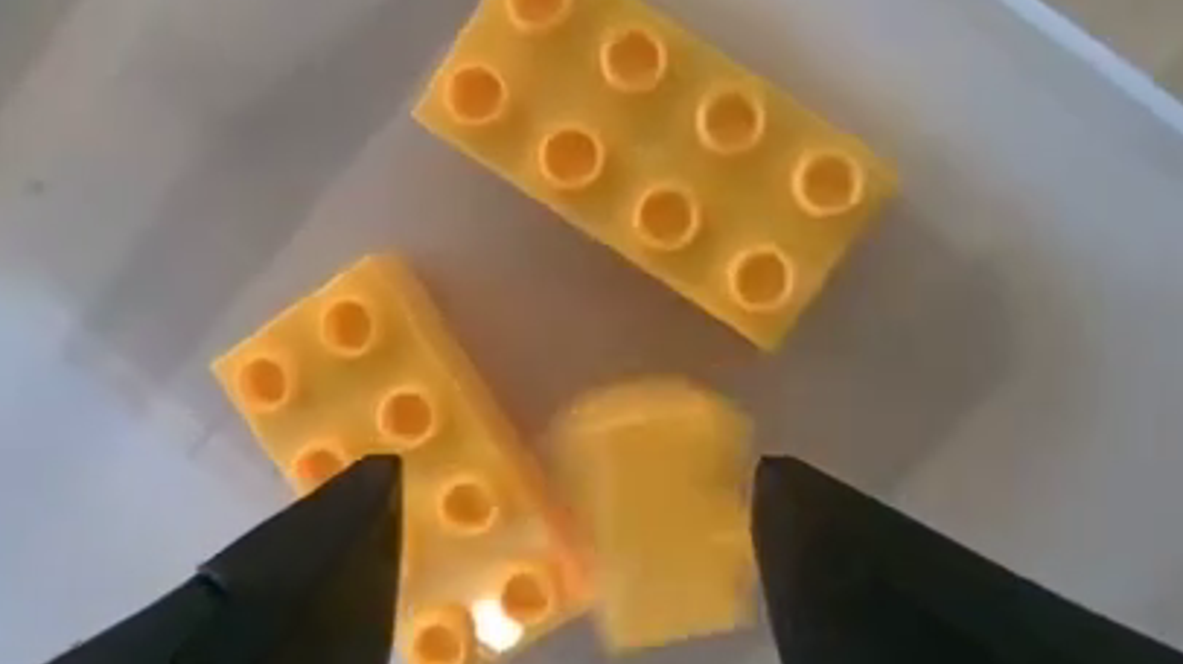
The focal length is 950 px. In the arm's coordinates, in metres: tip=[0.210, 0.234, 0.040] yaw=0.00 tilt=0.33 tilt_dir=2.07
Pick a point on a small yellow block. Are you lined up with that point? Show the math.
Small yellow block: pixel (654, 522)
Spot straight below the gripper: (602, 480)
Error right in the picture ≈ 0.007 m
Error up in the picture ≈ -0.006 m
Picture right, in the arm's axes = (cos(yaw), sin(yaw)) = (cos(0.00), sin(0.00)) = (1.000, 0.000)
Picture up, in the arm's axes = (-sin(yaw), cos(yaw)) = (0.000, 1.000)
Move = error right * picture right + error up * picture up = 0.007 * (1.000, 0.000) + (-0.006) * (0.000, 1.000) = (0.007, -0.006) m
Target = tip + move = (0.210, 0.234) + (0.007, -0.006) = (0.217, 0.228) m
Length of the move = sqrt(0.007^2 + (-0.006)^2) = 0.009 m
Lined up (within 0.02 m)? 0.009 < 0.02, so yes
